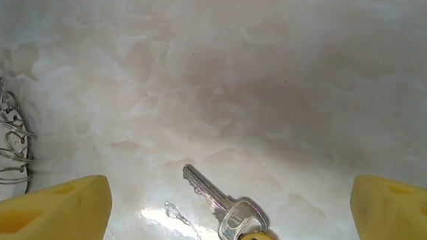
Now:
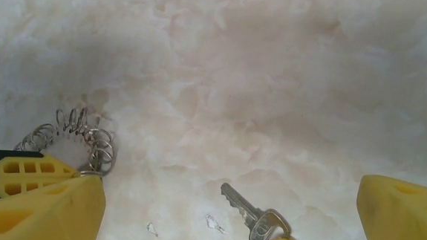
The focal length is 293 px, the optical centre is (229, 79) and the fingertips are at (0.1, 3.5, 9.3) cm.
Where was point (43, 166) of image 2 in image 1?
out of view
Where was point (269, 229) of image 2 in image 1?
[243, 222]
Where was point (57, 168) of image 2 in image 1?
out of view
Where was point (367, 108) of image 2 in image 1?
[372, 74]
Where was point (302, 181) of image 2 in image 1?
[284, 164]
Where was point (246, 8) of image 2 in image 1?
out of view
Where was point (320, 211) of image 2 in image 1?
[306, 200]
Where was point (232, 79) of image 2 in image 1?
[196, 32]
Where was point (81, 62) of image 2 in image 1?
[0, 6]
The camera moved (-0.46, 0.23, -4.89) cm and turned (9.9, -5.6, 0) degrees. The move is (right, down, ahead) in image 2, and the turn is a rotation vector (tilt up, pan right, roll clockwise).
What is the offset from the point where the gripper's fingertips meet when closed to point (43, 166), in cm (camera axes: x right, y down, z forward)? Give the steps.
Same point in image 1: out of view, so can't triangulate
Depth ≈ 22.8 cm
Right of the camera ≈ -14.7 cm
Down from the camera ≈ 6.9 cm
Offset = (right, down, depth) - fingertips = (-14.7, 6.9, 22.8) - (0.1, 3.5, 9.3) = (-14.8, 3.4, 13.5) cm
Between the fingers? no
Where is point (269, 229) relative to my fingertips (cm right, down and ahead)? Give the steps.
Same point in image 1: (243, 222)
Lens distortion: small
Corrected for the turn = (243, 222) rotated by (-9.9, 5.6, 0) degrees = (275, 293)
Parallax in y = 293 - 229 = 64 px
Pixels from centre = 293 - 79 = 214 px
Depth = (focal length × move down - pixels from centre × move ahead) / parallax = (293 × 0.23 - 214 × (-4.89)) / 64 = (67.39 - (-1046.46)) / 64 = 1113.85 / 64 = 17.4 cm
Right of the camera = (x - centre x) × depth / focal length = (269 - 229) × 17.4 / 293 = 2.4 cm
Down from the camera = (y - centre y) × depth / focal length = (229 - 79) × 17.4 / 293 = 8.9 cm
Offset = (right, down, depth) - fingertips = (2.4, 8.9, 17.4) - (0.1, 3.5, 9.3) = (2.3, 5.4, 8.1) cm
Between the fingers? no
